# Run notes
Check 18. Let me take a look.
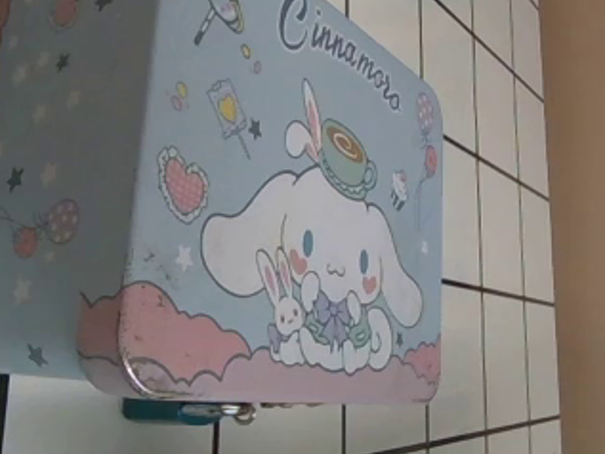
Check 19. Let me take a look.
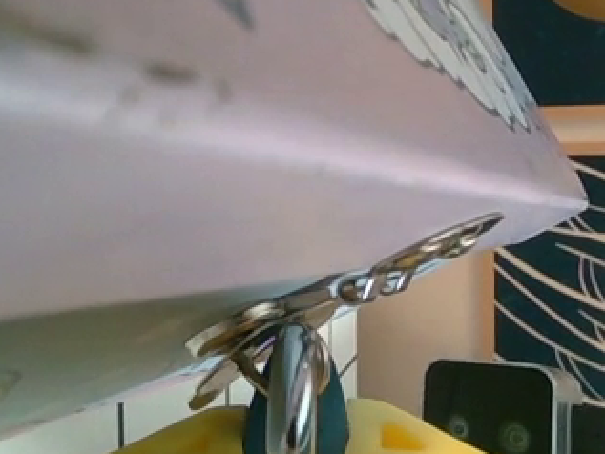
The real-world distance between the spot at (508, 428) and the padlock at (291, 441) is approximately 16.7 centimeters.
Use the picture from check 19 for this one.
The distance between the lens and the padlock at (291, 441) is 7.3 centimeters.
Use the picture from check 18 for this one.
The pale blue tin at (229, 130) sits 19.9 centimeters from the camera.
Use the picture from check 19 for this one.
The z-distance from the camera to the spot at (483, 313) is 67.2 centimeters.
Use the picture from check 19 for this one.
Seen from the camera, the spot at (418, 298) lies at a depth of 68.1 centimeters.
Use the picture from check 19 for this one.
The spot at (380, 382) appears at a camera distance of 69.3 centimeters.
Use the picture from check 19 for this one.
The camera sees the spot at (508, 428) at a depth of 22.4 centimeters.
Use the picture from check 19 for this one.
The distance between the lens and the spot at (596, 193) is 64.2 centimeters.
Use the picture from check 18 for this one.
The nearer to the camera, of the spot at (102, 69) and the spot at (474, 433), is the spot at (102, 69).
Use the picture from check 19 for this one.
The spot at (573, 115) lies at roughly 64.2 centimeters from the camera.
